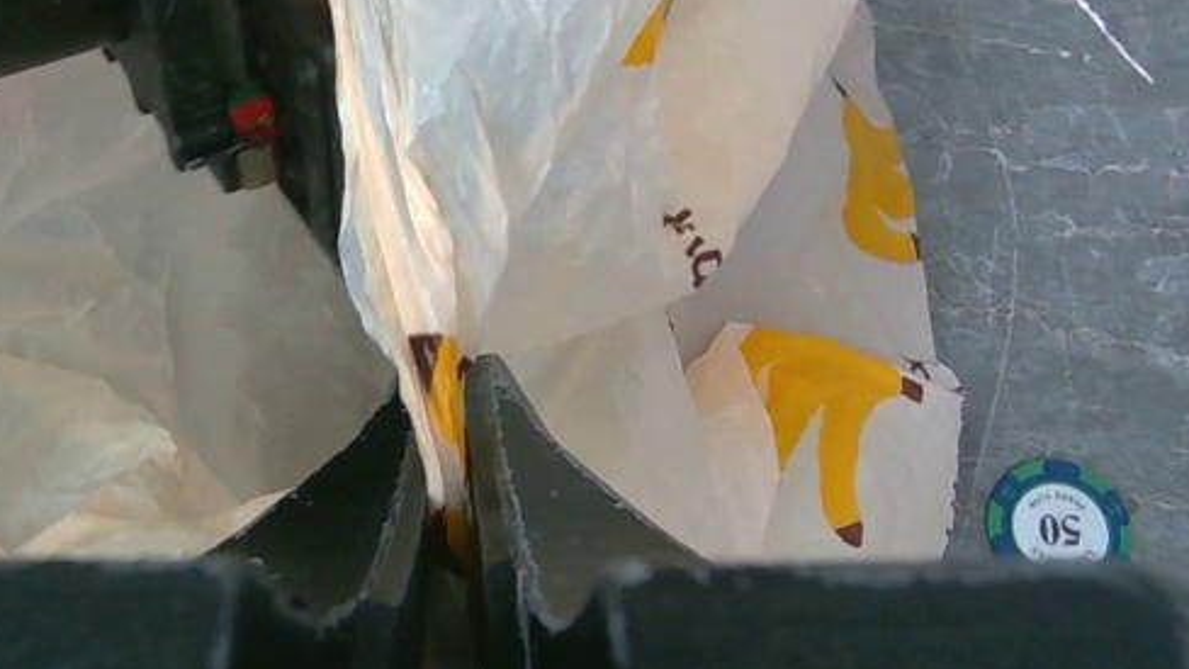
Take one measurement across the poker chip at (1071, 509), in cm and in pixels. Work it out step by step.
Actual size ≈ 3.9 cm
Opposite edges: (988, 509), (1126, 509)
Size in pixels = 1126 - 988 = 138 px
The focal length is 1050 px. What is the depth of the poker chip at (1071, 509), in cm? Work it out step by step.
Depth = focal length * actual size / size in pixels = 1050 * 3.9 / 138 = 29.7 cm
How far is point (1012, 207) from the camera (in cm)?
33.5
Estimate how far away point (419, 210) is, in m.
0.120
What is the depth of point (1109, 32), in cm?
35.0
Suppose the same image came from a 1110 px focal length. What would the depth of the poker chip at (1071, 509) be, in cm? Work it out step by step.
Depth = focal length * actual size / size in pixels = 1110 * 3.9 / 138 = 31.4 cm
